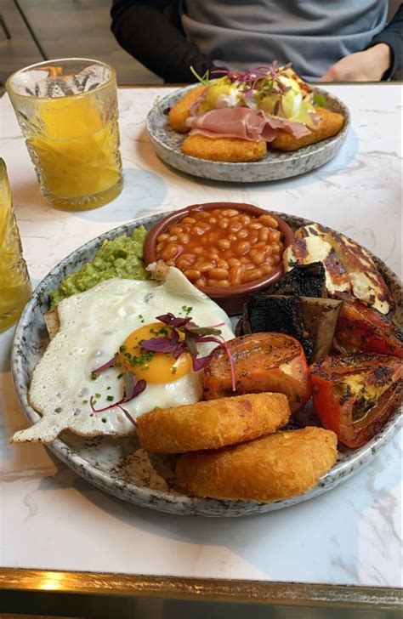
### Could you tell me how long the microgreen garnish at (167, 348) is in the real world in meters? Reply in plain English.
From one end to the other, the microgreen garnish at (167, 348) is roughly 0.102 m.

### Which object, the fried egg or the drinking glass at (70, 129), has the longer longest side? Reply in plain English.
Of the two objects, the fried egg and the drinking glass at (70, 129), the larger is the fried egg.

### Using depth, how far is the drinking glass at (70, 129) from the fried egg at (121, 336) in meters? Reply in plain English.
distance from the drinking glass at (70, 129) to the fried egg at (121, 336) is roughly 0.215 m

